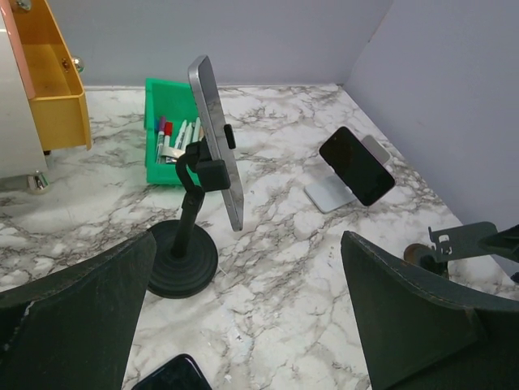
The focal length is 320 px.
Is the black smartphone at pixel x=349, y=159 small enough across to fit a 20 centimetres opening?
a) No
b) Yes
b
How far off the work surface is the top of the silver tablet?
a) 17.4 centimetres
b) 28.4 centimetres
b
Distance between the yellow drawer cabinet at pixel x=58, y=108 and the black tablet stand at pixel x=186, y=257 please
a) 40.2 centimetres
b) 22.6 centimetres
b
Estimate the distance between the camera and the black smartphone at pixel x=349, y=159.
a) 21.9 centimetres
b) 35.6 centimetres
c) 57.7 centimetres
c
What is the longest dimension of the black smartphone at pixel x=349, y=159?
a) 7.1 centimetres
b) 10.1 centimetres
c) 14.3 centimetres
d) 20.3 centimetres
c
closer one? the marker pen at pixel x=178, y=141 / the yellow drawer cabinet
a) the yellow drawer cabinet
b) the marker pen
a
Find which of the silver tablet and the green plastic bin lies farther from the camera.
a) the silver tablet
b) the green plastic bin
b
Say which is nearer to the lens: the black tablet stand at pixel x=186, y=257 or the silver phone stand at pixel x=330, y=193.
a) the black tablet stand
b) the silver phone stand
a
